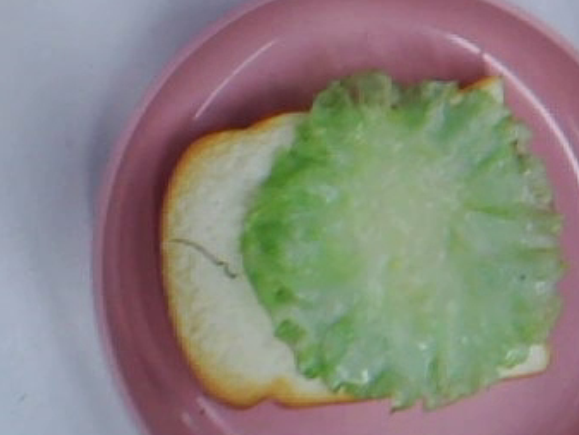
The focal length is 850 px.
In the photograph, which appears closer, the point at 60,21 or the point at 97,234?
the point at 97,234

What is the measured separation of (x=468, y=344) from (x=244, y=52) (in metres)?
0.13

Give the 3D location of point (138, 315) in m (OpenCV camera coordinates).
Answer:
(-0.050, 0.032, 0.288)

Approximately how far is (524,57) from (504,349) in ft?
0.35

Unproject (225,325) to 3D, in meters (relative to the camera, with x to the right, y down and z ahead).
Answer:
(-0.021, 0.035, 0.287)

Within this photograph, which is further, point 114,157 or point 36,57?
point 36,57

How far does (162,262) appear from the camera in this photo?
286 mm

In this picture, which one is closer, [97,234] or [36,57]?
[97,234]

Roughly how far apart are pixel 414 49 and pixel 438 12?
0.02 m

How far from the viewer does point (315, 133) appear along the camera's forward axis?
28.9 cm

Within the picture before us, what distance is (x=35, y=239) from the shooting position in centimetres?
29.9

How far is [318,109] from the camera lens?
0.945 feet

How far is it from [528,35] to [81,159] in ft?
0.55

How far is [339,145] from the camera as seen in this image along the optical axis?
29.0 cm

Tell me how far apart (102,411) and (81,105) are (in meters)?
0.11

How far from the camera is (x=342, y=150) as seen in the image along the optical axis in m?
0.29

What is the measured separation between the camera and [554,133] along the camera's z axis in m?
0.32

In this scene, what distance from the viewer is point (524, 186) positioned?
11.99 inches

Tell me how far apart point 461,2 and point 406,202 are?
7.4 centimetres

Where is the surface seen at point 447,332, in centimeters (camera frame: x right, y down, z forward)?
(5.4, 3.9, 29.7)

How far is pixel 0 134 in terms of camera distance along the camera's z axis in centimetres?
29.5
